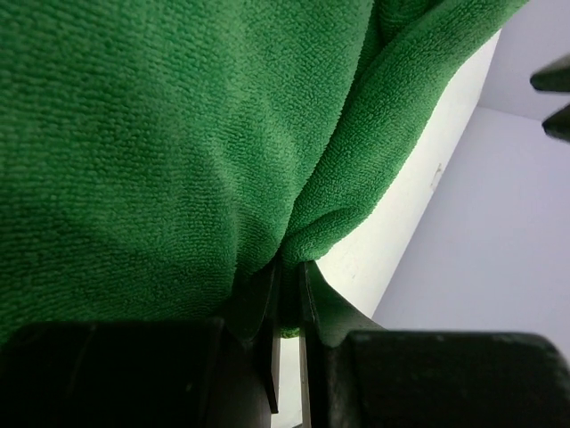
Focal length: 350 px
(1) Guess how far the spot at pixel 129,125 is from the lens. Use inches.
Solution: ~2.4 inches
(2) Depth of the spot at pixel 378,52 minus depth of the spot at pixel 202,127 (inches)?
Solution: ~1.8 inches
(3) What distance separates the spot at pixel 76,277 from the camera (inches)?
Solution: ~2.6 inches
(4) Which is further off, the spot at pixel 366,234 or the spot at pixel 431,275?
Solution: the spot at pixel 431,275
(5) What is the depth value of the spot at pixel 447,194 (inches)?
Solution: ~28.5 inches
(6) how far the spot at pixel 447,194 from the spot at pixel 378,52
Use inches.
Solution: ~26.3 inches
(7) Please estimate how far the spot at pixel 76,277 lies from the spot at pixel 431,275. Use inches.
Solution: ~26.9 inches
